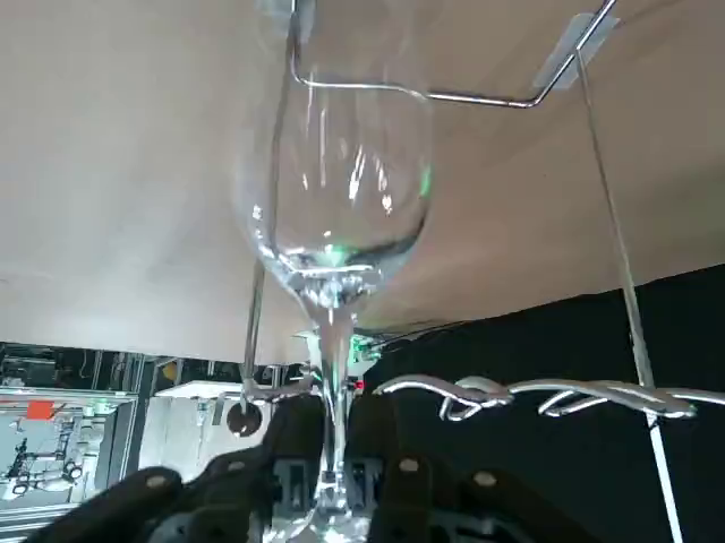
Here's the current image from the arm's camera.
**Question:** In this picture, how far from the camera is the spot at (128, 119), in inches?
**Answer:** It's about 14.9 inches away.

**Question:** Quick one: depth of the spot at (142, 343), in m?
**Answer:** 1.347 metres from the camera.

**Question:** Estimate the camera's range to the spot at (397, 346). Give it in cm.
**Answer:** 127.6 centimetres.

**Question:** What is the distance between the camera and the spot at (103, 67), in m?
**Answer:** Maybe 0.325 metres.

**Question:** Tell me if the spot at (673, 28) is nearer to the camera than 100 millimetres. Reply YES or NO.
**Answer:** NO

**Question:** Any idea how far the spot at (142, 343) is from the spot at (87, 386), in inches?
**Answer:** Close to 121.8 inches.

